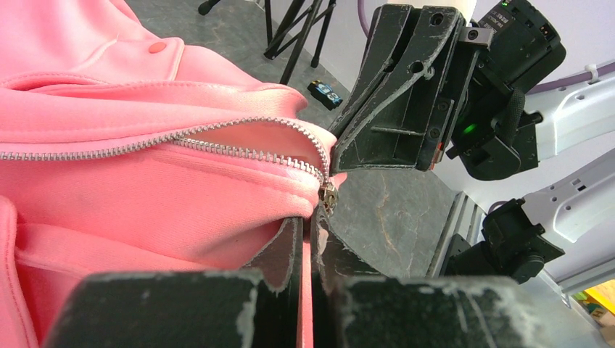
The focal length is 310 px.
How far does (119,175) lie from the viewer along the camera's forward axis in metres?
0.12

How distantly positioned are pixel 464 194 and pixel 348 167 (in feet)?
2.17

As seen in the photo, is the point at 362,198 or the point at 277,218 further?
the point at 362,198

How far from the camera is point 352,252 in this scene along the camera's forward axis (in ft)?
0.30

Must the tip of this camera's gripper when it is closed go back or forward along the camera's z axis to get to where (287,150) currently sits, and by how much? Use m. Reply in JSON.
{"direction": "back", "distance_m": 0.020}

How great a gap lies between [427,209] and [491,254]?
0.16 meters

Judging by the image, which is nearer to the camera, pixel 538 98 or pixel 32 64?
pixel 32 64

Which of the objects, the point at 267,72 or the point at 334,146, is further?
the point at 267,72

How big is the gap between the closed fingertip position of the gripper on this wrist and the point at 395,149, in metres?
0.09

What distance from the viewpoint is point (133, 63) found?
256 mm

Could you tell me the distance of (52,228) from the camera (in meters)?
0.13

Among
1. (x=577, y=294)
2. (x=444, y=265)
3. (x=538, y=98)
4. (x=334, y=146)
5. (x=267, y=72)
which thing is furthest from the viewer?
(x=577, y=294)

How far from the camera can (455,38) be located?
0.19 meters

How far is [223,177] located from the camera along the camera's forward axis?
11.9 cm

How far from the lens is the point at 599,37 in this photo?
0.54 metres

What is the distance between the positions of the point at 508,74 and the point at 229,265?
0.25 meters

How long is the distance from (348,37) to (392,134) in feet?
2.06

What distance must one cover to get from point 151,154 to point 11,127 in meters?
0.05

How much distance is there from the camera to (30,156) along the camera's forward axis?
0.377 ft

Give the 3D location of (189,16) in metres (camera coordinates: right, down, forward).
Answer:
(-0.223, -0.289, 0.565)

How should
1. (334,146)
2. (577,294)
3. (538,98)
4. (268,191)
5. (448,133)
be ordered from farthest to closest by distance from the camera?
(577,294) > (538,98) > (448,133) > (334,146) > (268,191)

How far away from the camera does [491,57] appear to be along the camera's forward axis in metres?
0.25

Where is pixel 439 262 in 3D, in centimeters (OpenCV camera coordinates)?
(19.6, 13.6, 48.4)

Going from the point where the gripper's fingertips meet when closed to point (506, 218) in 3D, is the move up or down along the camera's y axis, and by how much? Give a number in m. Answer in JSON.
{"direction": "down", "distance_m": 0.040}

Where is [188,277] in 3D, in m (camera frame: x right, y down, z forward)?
(-0.013, 0.011, 0.034)

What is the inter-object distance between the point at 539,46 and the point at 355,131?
180mm

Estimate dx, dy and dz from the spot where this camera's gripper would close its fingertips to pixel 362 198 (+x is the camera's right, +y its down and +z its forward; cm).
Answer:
(7.9, 1.7, 34.0)
